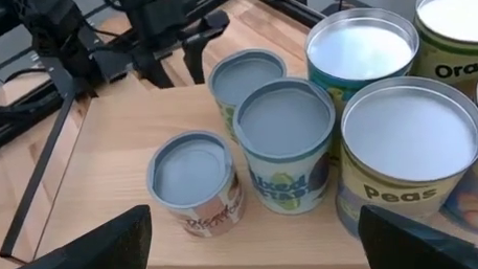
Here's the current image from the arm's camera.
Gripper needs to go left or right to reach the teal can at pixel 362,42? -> Right
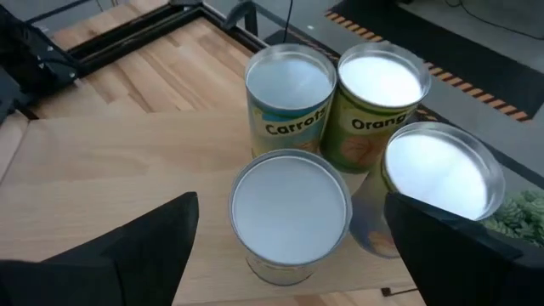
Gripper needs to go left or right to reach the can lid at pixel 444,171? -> Right
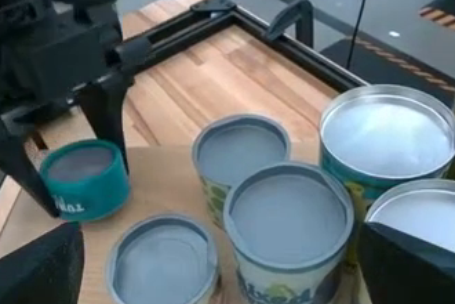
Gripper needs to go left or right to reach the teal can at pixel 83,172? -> Left
